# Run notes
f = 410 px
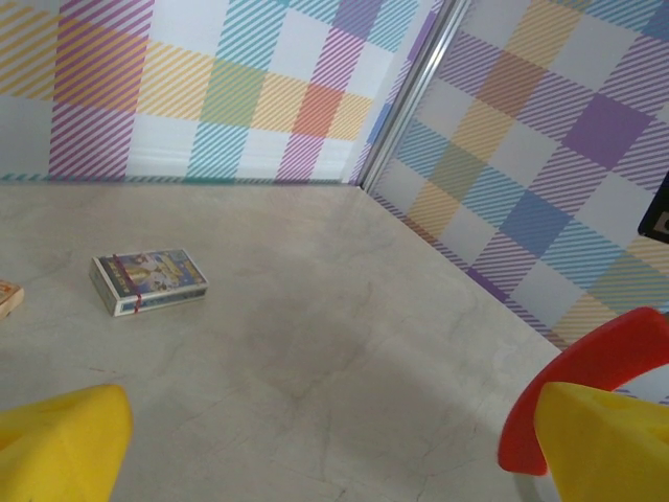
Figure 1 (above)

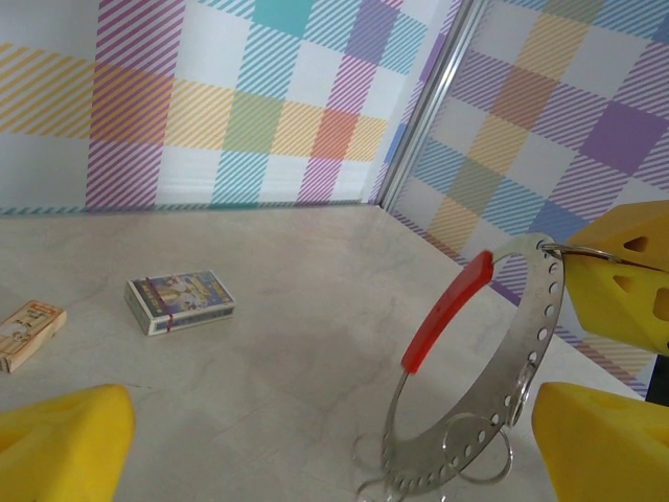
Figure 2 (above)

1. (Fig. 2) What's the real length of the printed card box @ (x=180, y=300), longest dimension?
The length of the printed card box @ (x=180, y=300) is about 9.1 cm.
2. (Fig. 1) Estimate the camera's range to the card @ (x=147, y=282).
Along the camera's viewing axis, the card @ (x=147, y=282) is 36.4 cm out.
